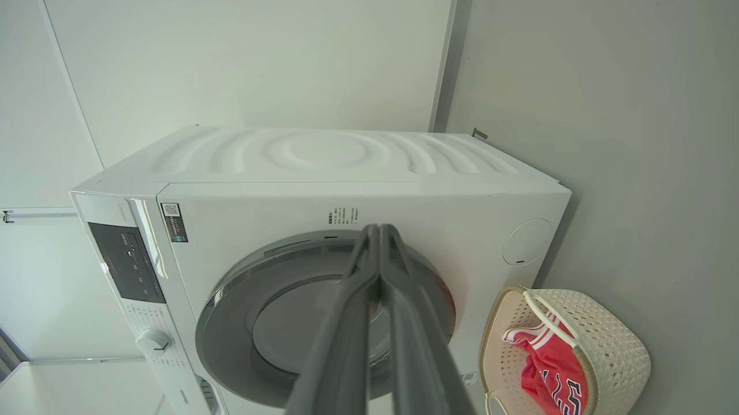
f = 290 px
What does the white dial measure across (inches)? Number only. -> 2.0
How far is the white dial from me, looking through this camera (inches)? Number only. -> 19.4
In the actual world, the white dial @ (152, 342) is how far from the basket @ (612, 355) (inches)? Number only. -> 28.3
